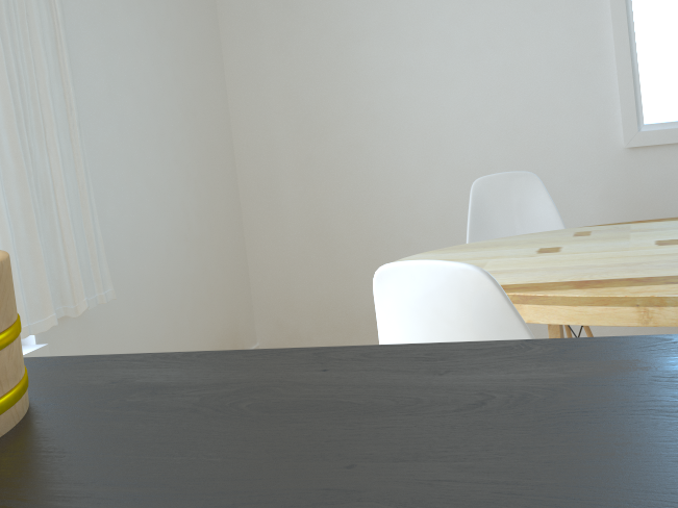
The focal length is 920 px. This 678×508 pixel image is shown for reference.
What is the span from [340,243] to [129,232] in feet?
3.92

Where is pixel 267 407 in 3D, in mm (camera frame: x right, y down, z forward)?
(-58, 123, 761)

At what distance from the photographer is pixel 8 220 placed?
2.83 m

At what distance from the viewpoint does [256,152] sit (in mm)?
4583

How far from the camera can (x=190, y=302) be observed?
13.5ft

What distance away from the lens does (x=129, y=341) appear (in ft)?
12.0

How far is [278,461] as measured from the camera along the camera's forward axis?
64 cm

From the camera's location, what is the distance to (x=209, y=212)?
434 centimetres

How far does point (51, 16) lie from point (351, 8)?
160 cm

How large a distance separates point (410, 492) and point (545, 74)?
3750mm

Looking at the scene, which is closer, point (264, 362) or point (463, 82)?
point (264, 362)

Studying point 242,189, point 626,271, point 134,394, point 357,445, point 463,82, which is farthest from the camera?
point 242,189

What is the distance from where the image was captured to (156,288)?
3853 mm

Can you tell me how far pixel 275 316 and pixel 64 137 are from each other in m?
1.80

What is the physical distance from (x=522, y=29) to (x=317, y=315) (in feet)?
5.61

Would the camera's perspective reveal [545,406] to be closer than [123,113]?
Yes

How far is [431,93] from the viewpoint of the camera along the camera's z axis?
4.26 metres

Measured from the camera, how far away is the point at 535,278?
89.5 inches

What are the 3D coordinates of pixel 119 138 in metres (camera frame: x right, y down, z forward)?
(-0.87, -0.45, 3.63)

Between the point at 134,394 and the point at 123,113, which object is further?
the point at 123,113

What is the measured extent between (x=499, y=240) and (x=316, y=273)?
1.78m

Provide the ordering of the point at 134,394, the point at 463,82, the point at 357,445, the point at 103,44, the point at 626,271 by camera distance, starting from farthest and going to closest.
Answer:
the point at 463,82, the point at 103,44, the point at 626,271, the point at 134,394, the point at 357,445

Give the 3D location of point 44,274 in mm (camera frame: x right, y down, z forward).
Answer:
(-921, 61, 2924)
